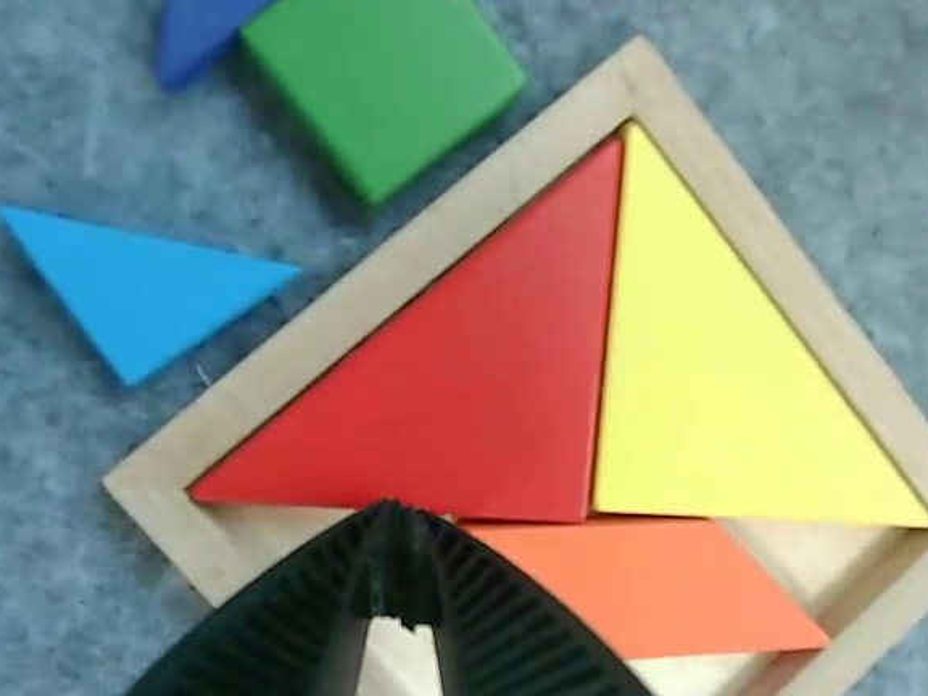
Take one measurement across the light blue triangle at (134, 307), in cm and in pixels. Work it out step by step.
Real span ≈ 2.4 cm
Opposite edges: (120, 378), (149, 236)
Span in the image = sqrt((149 - 120)^2 + (378 - 236)^2) = 145 px
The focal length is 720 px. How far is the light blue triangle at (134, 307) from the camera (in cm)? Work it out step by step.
Depth = focal length * real span / span in the image = 720 * 2.4 / 145 = 11.9 cm
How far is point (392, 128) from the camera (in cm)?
12.3
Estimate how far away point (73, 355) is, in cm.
12.6
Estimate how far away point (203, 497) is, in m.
0.120
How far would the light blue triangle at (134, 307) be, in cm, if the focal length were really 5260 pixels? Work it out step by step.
Depth = focal length * real span / span in the image = 5260 * 2.4 / 145 = 87.1 cm
